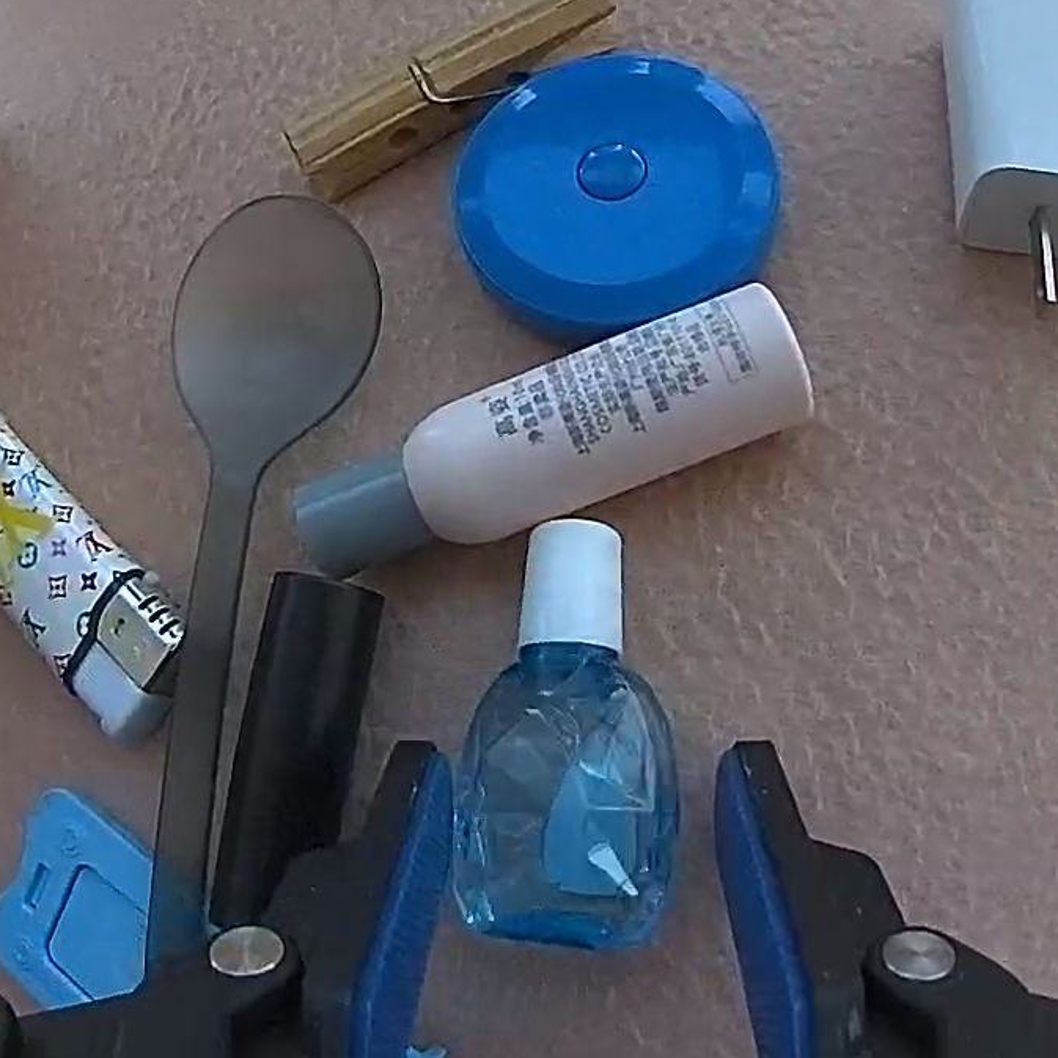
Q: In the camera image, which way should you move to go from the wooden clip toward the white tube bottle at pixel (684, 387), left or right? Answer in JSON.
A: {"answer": "right"}
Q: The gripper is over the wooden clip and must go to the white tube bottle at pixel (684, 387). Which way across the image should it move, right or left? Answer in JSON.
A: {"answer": "right"}
